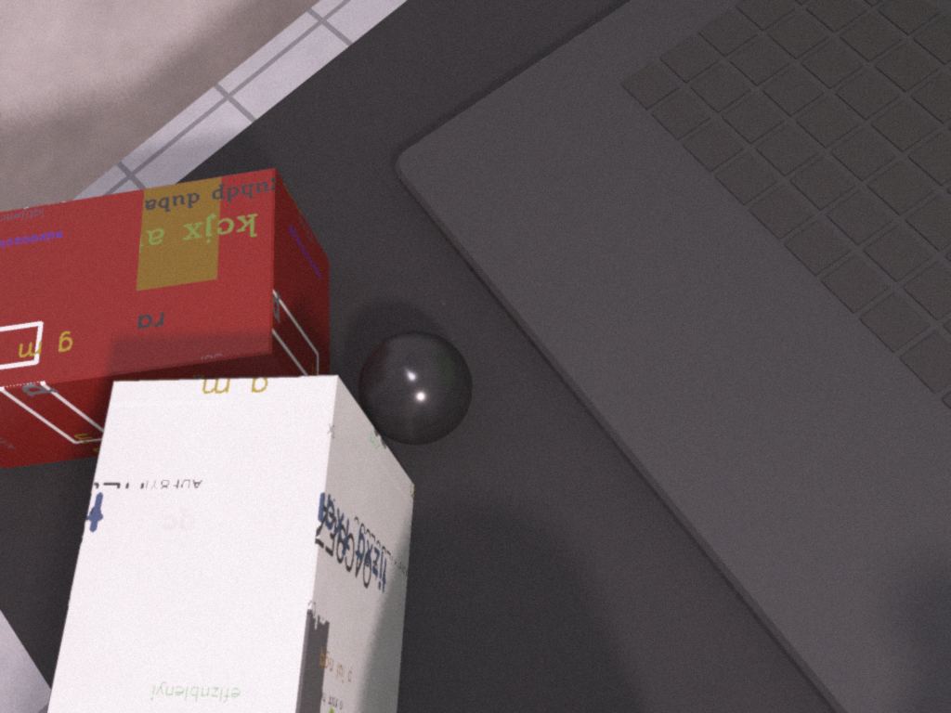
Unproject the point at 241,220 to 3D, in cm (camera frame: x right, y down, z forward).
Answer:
(-7.9, -4.6, 37.7)

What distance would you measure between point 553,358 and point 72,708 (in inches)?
7.60

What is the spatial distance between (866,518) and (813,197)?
0.392ft

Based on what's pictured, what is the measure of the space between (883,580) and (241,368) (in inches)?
8.36

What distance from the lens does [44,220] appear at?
0.392 meters

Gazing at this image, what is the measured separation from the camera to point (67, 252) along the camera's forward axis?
0.384 metres

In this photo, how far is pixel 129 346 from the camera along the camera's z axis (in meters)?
0.363

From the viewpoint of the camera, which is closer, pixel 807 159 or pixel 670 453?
pixel 670 453

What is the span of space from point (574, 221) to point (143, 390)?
0.175 meters

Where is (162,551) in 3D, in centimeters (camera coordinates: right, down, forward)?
(-8.3, 5.2, 29.5)

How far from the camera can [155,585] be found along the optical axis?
0.292m

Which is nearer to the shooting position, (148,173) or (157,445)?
(157,445)

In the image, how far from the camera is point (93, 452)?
419mm

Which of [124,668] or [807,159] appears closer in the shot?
[124,668]

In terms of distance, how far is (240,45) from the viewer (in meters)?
0.798

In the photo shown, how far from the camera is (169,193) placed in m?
0.387

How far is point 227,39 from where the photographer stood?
2.581 feet
